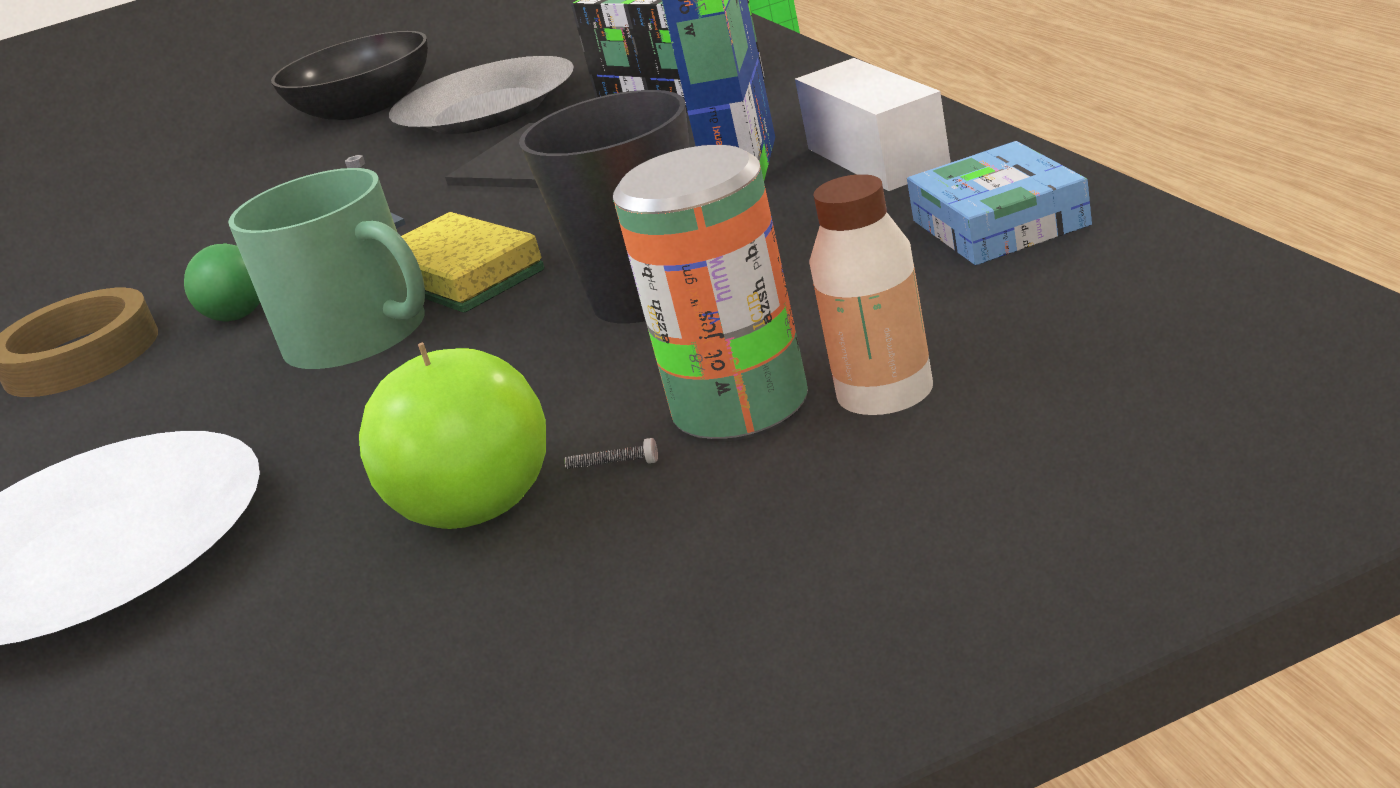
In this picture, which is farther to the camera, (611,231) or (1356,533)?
(611,231)

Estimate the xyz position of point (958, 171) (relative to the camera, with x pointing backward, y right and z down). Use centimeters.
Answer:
(-81.8, 14.4, -12.4)

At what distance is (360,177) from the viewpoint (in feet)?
2.85

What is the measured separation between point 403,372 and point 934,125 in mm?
395

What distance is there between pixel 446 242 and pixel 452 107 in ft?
1.21

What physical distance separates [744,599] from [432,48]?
1023 millimetres

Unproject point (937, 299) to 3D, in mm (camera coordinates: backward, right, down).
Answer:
(-751, 122, -48)

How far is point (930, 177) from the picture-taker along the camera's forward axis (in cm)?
81.9

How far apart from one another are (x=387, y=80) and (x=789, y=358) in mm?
711

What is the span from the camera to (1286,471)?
0.56m

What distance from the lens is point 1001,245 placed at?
0.77m

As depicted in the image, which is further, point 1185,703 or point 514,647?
point 514,647

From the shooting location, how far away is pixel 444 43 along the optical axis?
1.46 meters

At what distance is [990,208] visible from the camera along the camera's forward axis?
76.5 cm

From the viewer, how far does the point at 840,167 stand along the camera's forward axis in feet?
3.08

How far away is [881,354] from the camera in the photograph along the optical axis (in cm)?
65.0

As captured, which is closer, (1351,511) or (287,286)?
(1351,511)
